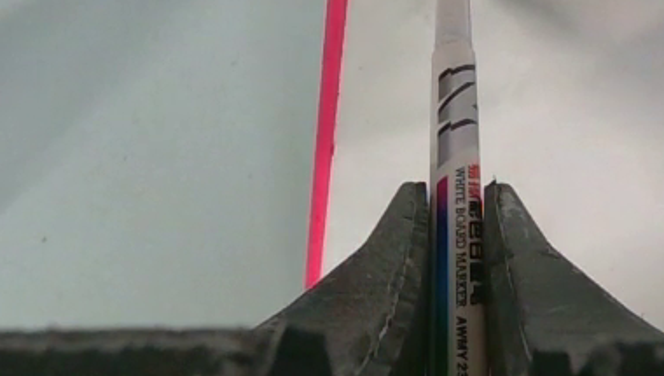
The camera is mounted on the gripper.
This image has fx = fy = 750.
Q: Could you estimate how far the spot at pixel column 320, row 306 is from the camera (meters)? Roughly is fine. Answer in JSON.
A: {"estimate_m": 0.09}
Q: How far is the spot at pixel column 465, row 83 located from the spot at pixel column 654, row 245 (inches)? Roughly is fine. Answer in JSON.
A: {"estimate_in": 4}
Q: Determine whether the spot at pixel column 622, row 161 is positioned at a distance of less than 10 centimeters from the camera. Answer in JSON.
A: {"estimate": false}
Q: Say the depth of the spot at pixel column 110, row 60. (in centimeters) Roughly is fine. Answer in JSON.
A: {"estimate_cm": 41}
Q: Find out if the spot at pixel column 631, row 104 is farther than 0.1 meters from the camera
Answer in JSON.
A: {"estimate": true}
